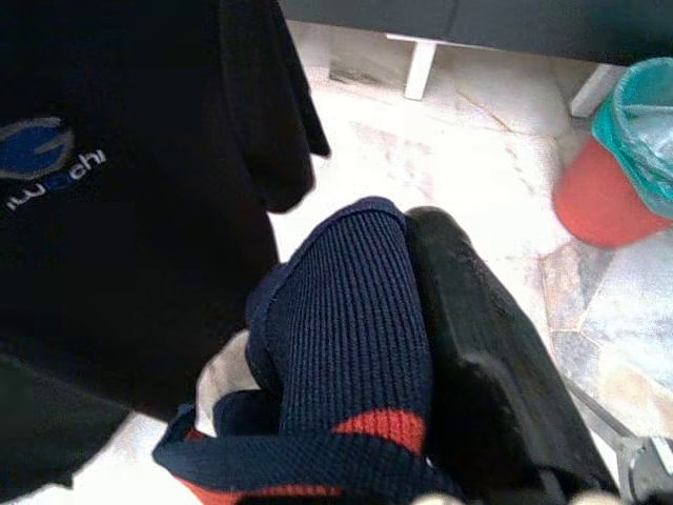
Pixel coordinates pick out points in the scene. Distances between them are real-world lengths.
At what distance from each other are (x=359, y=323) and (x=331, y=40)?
111.9 cm

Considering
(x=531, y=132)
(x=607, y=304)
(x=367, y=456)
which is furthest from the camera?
(x=531, y=132)

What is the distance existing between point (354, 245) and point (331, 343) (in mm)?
16

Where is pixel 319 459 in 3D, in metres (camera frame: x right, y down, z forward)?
(-0.003, 0.030, 0.061)

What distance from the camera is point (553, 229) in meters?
0.856

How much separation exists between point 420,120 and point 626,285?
0.533 m

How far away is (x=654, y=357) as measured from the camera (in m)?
0.757

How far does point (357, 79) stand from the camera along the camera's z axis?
0.996m

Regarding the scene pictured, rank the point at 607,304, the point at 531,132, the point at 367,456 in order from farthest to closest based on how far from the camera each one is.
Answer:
1. the point at 531,132
2. the point at 607,304
3. the point at 367,456

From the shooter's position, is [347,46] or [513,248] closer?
[513,248]

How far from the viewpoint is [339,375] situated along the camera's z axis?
0.060 metres

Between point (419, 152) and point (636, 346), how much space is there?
54.9 centimetres

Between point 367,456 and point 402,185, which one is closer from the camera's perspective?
point 367,456

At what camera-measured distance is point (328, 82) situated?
0.987 m

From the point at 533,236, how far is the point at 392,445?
0.876 meters

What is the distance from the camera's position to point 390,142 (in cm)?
92.1

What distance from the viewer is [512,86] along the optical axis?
101.0cm

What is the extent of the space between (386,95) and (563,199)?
0.443 metres

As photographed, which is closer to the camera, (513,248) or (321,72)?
(513,248)

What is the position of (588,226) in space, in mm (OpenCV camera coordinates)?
(479, -43, 810)

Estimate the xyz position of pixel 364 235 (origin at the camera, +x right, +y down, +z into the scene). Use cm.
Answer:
(0.4, -0.2, 7.0)

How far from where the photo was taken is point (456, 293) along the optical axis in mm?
64

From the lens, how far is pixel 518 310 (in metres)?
0.067
